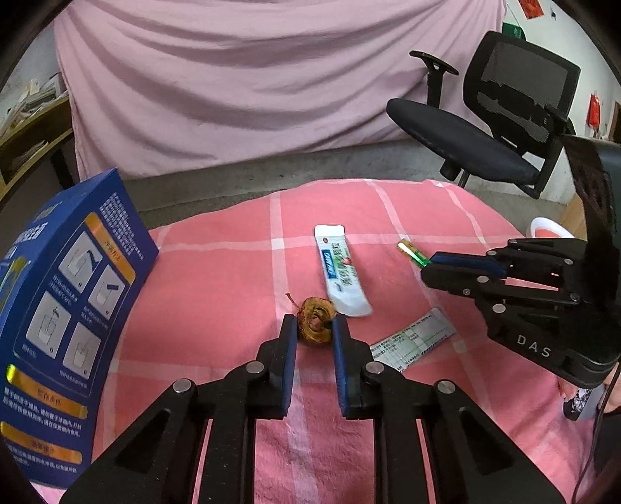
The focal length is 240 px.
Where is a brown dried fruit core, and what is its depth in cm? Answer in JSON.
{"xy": [315, 325], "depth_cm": 12.2}
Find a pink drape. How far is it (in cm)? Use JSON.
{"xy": [252, 78], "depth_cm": 61.2}
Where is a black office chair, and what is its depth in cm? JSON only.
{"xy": [469, 142], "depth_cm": 42.2}
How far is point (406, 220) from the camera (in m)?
0.208
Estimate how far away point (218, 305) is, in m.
0.134
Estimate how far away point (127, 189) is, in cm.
84.0
